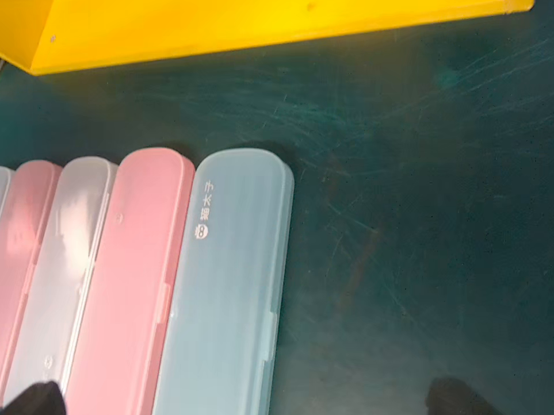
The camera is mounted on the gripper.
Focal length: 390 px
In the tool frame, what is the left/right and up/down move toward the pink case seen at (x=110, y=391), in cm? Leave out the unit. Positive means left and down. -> 9.0, 15.4
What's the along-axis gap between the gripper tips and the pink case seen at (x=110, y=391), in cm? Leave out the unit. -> 12.1
